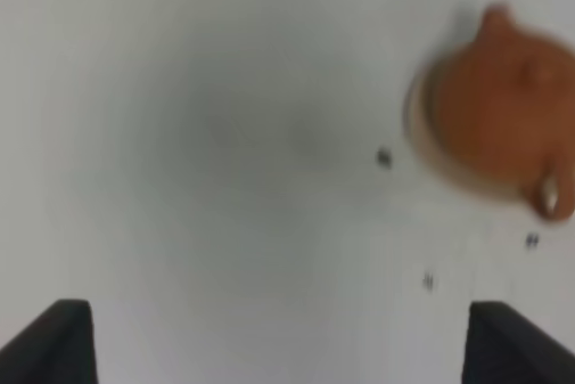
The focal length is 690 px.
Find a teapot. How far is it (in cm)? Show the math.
Location: (516, 106)
Edges: (479, 177), (566, 46)
Span in pixels = sqrt((566 - 479)**2 + (177 - 46)**2) = 157 px
Actual span ~ 8.4 cm
Distance from the camera = focal length * actual span / span in pixels = 690 * 8.4 / 157 = 36.9 cm
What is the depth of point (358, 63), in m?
0.432
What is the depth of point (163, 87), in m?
0.435
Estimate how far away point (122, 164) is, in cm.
42.0
